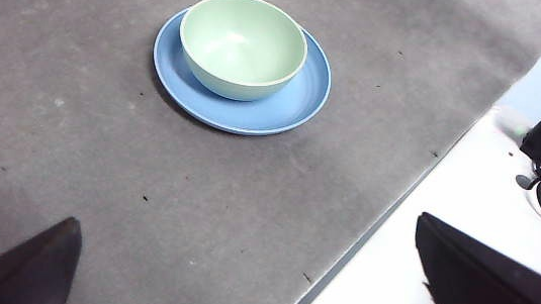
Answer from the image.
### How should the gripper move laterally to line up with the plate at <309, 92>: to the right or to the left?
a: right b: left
a: right

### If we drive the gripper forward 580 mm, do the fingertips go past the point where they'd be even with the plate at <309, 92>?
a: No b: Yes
b: Yes

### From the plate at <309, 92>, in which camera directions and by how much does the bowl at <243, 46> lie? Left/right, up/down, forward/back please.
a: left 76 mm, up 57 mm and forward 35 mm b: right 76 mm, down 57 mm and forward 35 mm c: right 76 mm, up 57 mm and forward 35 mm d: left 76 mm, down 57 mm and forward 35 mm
a: left 76 mm, up 57 mm and forward 35 mm

